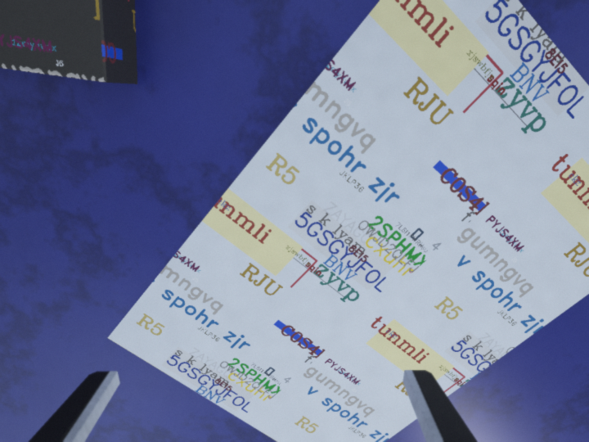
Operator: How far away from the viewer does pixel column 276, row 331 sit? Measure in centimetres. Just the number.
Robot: 22.4
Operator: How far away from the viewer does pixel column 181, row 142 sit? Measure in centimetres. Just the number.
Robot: 18.2
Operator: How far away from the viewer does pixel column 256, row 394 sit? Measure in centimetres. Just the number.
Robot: 24.4
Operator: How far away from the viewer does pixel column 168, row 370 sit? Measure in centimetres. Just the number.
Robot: 23.8
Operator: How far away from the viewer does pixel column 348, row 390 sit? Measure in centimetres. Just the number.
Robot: 24.1
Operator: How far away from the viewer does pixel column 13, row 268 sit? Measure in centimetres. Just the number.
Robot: 21.1
